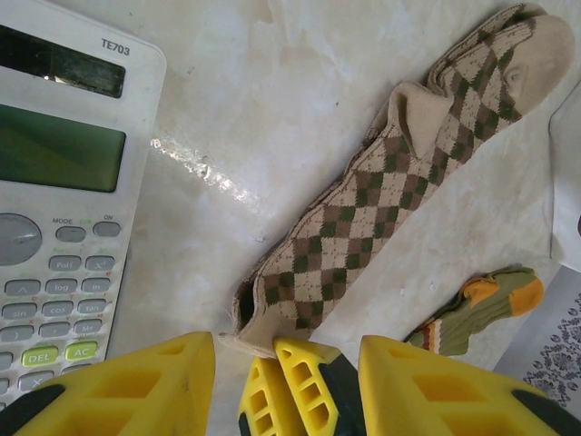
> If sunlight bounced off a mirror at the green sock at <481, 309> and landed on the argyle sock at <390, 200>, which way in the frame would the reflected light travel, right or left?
left
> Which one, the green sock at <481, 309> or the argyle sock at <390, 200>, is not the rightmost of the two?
the argyle sock
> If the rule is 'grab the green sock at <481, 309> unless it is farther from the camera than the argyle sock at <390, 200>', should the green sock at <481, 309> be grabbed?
no
